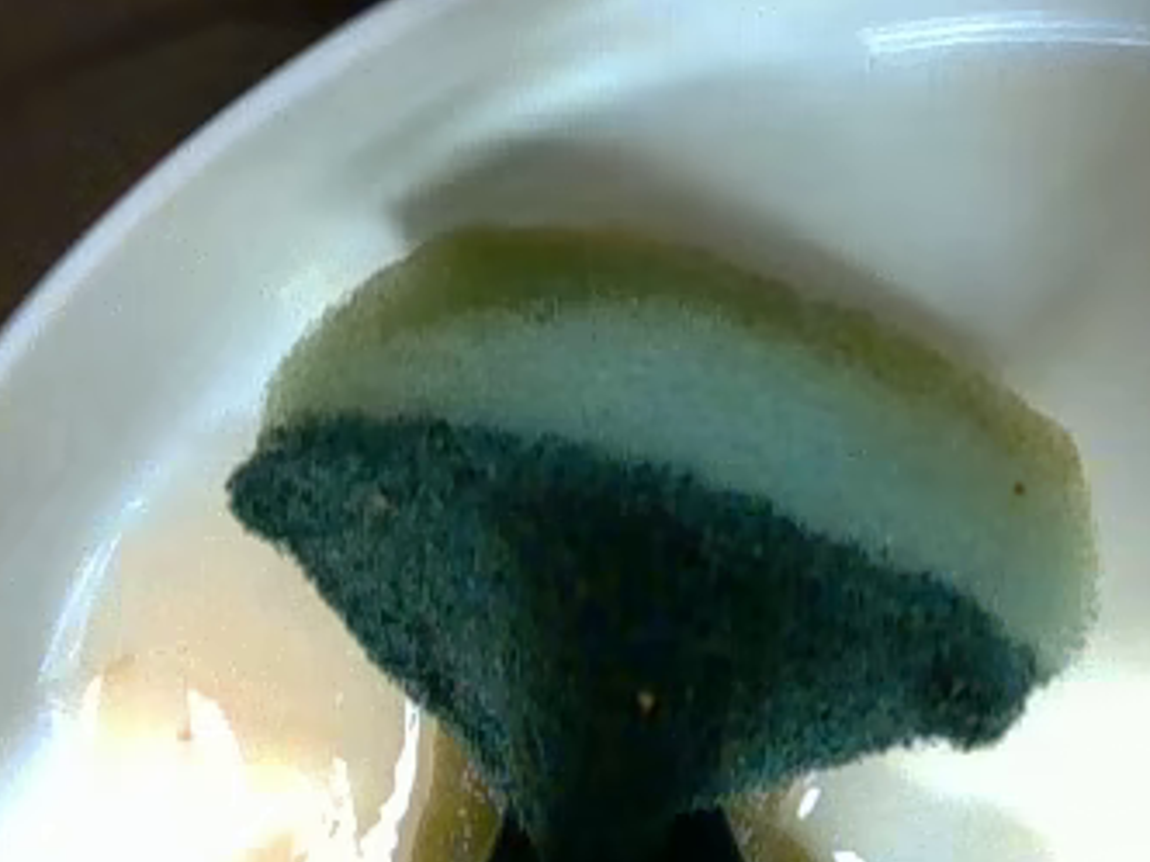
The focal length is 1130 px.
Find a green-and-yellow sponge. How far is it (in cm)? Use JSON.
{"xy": [673, 541], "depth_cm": 7.7}
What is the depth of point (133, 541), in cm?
9.7
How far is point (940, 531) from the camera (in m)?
0.084
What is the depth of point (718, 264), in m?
0.087
